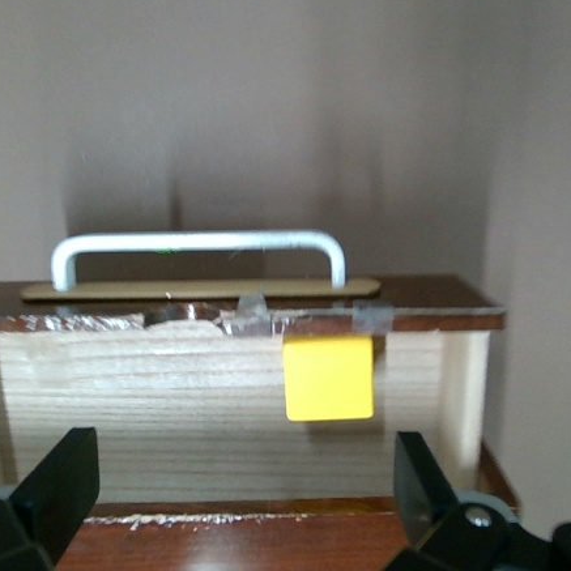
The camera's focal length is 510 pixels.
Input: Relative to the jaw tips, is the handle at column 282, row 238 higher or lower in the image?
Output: higher
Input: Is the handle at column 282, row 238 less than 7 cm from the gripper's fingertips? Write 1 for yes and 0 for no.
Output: 0
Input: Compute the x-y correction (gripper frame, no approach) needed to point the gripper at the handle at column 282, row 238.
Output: right by 1.1 cm, up by 5.7 cm
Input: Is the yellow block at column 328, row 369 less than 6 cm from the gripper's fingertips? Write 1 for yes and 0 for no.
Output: 0
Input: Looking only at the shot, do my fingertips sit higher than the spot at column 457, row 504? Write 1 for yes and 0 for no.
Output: 1
